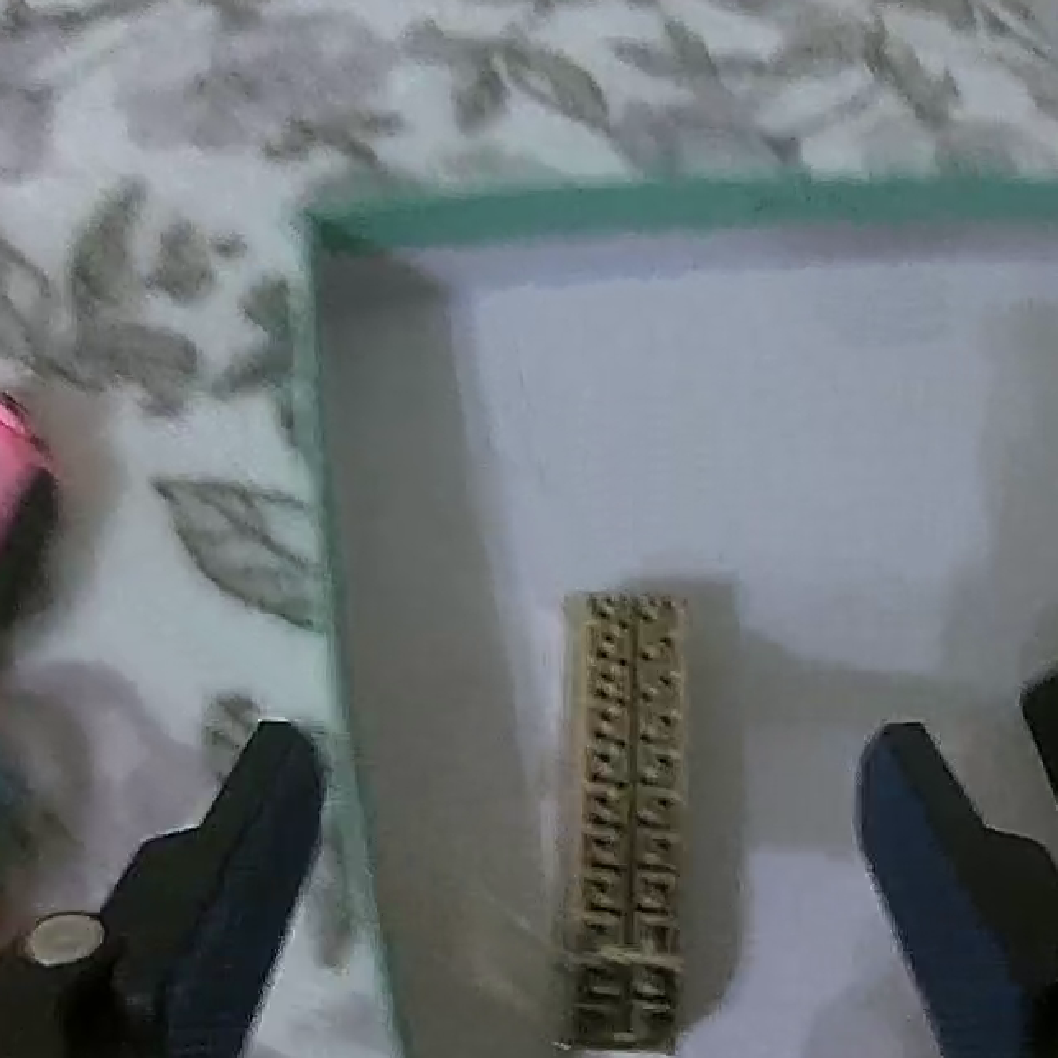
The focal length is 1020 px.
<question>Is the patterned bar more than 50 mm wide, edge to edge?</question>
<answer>Nope.</answer>
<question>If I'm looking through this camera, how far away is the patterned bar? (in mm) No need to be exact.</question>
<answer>About 164 mm.</answer>
